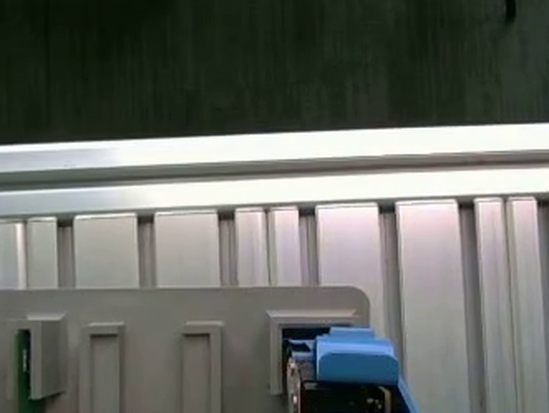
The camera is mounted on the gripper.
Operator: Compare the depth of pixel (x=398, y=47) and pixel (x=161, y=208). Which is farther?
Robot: pixel (x=398, y=47)
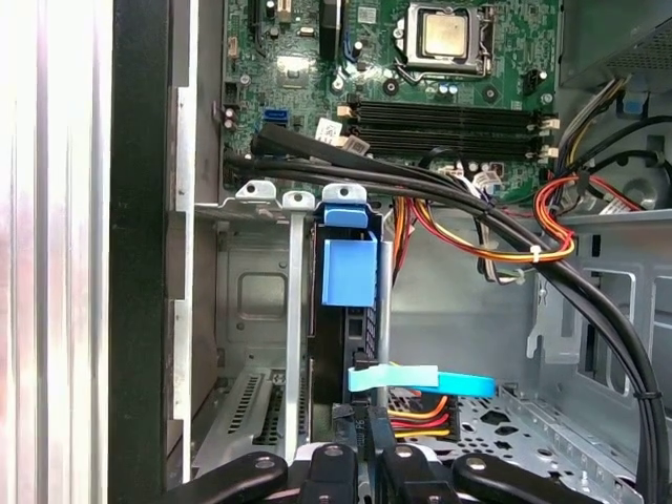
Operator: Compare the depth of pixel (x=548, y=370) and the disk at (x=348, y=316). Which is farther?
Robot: pixel (x=548, y=370)
